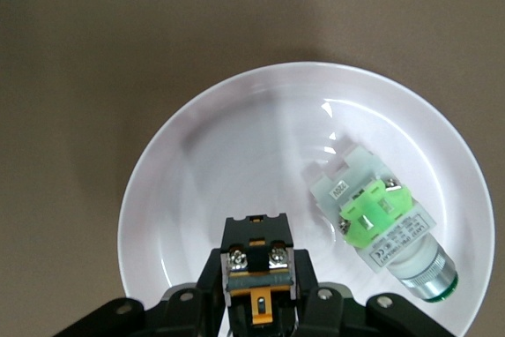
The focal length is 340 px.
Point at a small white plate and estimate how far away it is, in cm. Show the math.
Position in the image: (231, 154)
Opposite edges: (131, 175), (492, 209)
Size in the image = sqrt((492 - 131)**2 + (209 - 175)**2) = 363 px
True size ~ 17.2 cm
Depth = focal length * true size / size in the image = 340 * 17.2 / 363 = 16.1 cm
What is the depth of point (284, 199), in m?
0.177
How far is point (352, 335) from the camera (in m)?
0.105
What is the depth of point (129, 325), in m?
0.103
